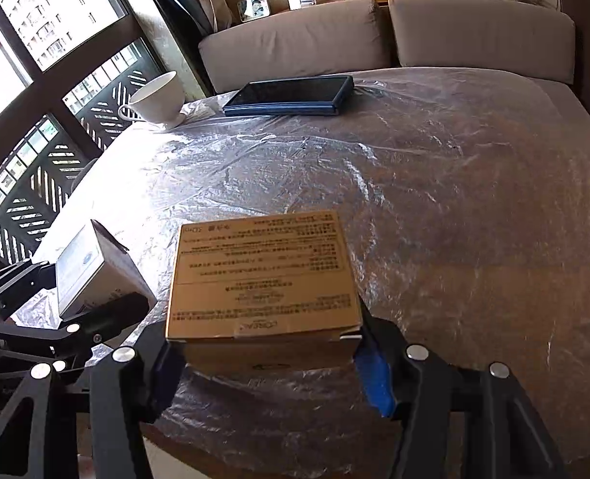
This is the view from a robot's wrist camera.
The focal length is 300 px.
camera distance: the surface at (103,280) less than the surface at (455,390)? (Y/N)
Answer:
N.
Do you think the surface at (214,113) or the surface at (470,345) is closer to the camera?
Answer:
surface at (470,345)
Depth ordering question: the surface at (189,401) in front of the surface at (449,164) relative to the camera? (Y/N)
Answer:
Y.
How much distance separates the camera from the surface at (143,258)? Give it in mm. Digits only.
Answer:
251
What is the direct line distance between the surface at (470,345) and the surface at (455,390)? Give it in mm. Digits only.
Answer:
90
